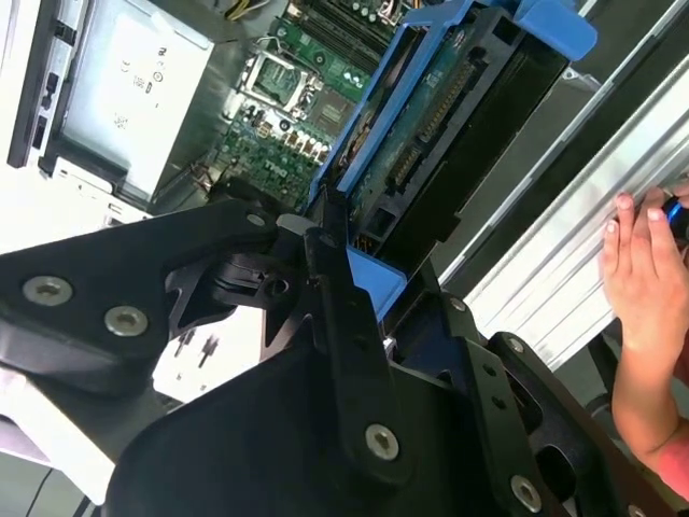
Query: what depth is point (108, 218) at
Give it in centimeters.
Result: Around 34.3 centimeters.
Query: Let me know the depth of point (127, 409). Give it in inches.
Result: Around 2.6 inches.
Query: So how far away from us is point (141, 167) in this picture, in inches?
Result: Around 13.0 inches.
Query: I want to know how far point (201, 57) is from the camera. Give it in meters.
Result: Around 0.289 meters.
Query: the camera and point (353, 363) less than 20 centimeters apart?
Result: Yes.
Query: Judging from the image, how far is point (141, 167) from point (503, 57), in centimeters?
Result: Around 29.8 centimeters.
